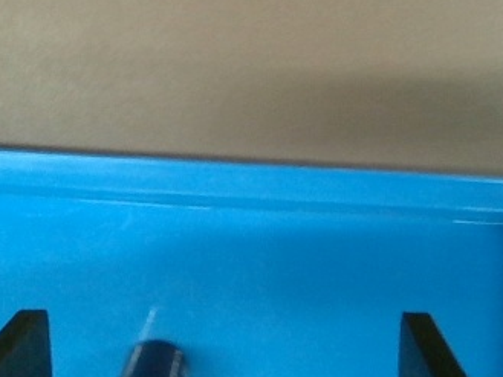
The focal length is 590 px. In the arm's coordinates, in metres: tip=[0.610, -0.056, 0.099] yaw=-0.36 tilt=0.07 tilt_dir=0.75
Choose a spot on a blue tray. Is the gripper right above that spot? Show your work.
Blue tray: pixel (279, 270)
Where the gripper would land: (232, 251)
Offset right in the image: about 0.021 m
Offset up in the image: about -0.009 m
Image right, in the arm's axes = (cos(yaw), sin(yaw)) = (cos(-0.36), sin(-0.36)) = (0.936, -0.352)
Image up, in the arm's axes = (-sin(yaw), cos(yaw)) = (0.352, 0.936)
Move = offset right * image right + offset up * image up = 0.021 * (0.936, -0.352) + (-0.009) * (0.352, 0.936) = (0.016, -0.016) m
New position = tip + move = (0.610, -0.056) + (0.016, -0.016) = (0.626, -0.072) m
Length of the move = sqrt(0.016^2 + (-0.016)^2) = 0.023 m
Lined up (within 0.02 m)? 0.023 >= 0.02, so no
